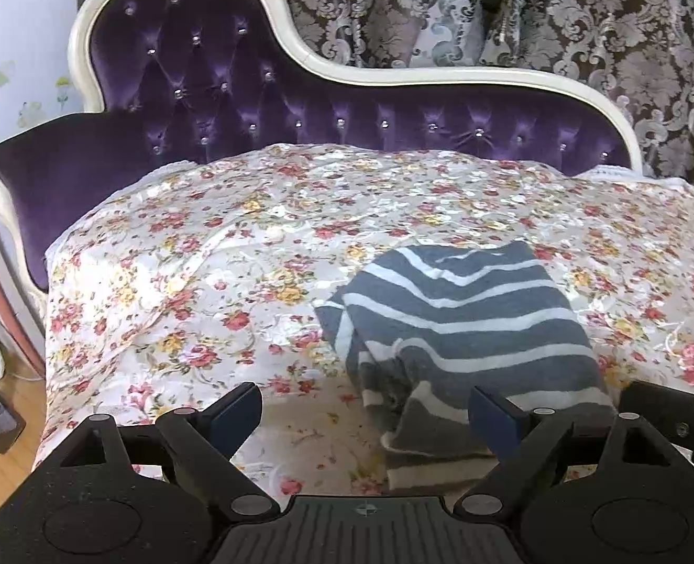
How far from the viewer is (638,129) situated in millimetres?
638

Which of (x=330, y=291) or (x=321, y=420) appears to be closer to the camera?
(x=321, y=420)

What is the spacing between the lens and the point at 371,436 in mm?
231

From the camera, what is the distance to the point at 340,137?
777 mm

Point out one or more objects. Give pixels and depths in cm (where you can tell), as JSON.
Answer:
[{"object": "floral cover", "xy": [202, 287], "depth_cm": 36.0}, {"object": "wall", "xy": [3, 56]}, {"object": "purple tufted chaise", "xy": [202, 93], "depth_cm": 71.4}]

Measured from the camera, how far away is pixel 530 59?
0.65 m

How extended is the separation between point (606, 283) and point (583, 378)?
203mm

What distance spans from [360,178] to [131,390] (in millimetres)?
454

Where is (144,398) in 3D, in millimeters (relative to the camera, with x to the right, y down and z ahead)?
(-145, 81, 243)

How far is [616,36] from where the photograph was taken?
54.4 centimetres

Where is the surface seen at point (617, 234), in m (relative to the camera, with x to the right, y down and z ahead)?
(0.381, -0.073, 0.455)

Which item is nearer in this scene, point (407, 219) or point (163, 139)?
point (407, 219)

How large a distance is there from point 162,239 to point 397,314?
0.34 m

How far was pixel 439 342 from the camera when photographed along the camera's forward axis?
0.793ft

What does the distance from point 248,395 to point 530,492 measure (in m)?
0.10

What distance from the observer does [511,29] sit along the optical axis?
0.55 meters

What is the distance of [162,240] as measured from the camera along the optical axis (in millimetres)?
457

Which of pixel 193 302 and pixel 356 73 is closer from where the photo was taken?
pixel 193 302
